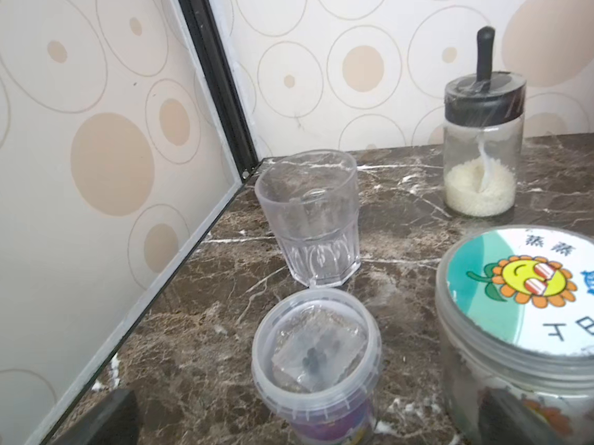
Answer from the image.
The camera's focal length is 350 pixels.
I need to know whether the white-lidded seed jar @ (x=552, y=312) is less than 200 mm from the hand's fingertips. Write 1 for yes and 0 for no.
1
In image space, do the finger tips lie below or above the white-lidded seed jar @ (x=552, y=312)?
below
